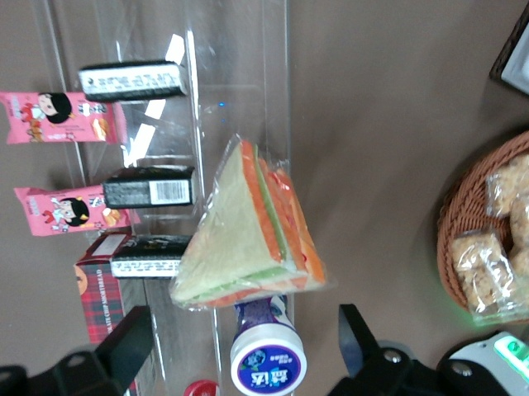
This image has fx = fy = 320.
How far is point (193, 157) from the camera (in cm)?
40.7
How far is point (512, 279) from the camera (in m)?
0.425
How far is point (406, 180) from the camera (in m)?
0.444
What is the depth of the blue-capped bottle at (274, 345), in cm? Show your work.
Actual size ≈ 5.2 cm
Endpoints: (231, 348), (302, 344)
Apparent size = √((302 - 231)² + (348 - 344)²) = 71 px
Distance from the camera = focal length × actual size / apparent size = 320 × 5.2 / 71 = 23.4 cm
